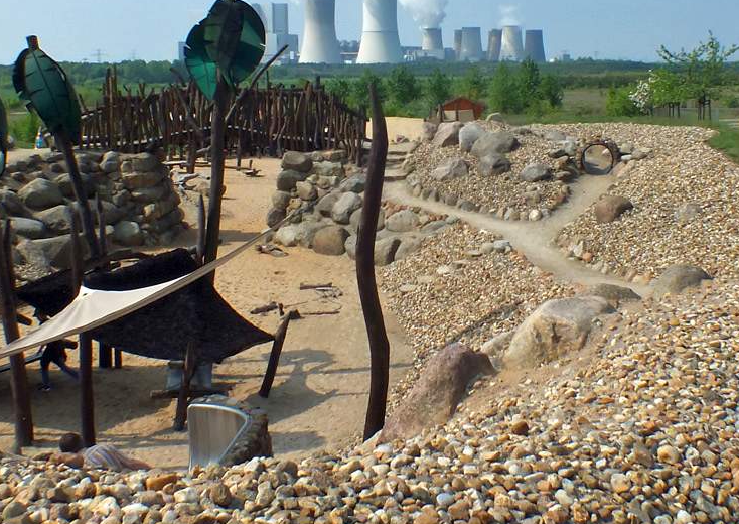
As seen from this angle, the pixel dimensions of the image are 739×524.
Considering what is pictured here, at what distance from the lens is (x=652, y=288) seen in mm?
11171

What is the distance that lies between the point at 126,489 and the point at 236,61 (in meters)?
7.07

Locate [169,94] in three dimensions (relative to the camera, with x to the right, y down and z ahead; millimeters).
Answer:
(-5776, -4947, 26883)

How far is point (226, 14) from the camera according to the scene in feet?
34.4

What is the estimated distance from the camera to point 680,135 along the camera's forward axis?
66.6 feet

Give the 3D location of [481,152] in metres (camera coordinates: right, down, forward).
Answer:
(2.48, -2.42, 19.83)

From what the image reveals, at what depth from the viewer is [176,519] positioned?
4.17 meters

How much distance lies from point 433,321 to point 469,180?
673 cm

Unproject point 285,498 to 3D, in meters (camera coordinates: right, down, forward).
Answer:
(-0.38, 1.09, 4.51)

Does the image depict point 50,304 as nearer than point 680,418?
No

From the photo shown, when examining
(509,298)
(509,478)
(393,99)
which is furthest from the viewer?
(393,99)

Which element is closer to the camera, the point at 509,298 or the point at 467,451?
the point at 467,451

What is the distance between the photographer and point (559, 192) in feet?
57.6

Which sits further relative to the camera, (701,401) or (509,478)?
(701,401)

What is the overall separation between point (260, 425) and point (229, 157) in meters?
21.8

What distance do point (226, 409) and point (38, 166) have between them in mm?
15606

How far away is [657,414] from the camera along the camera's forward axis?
615cm

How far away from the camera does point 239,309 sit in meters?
14.4

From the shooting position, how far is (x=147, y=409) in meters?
10.9

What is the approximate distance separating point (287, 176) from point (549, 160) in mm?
6375

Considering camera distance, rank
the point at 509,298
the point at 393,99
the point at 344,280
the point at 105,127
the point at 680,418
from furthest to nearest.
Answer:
the point at 393,99 → the point at 105,127 → the point at 344,280 → the point at 509,298 → the point at 680,418

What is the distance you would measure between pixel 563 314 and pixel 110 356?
20.4ft

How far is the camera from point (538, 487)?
5079 mm
